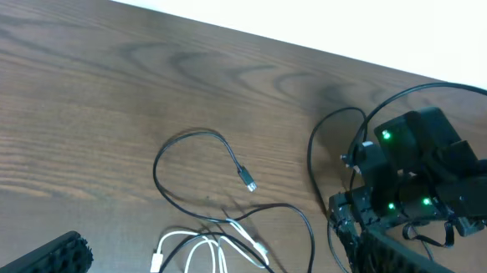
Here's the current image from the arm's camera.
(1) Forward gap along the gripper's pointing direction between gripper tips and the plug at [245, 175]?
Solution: 33.4 centimetres.
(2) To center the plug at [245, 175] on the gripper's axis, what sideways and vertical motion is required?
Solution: Right: 4.0 centimetres, down: 17.5 centimetres.
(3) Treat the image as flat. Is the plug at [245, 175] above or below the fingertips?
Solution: Above.
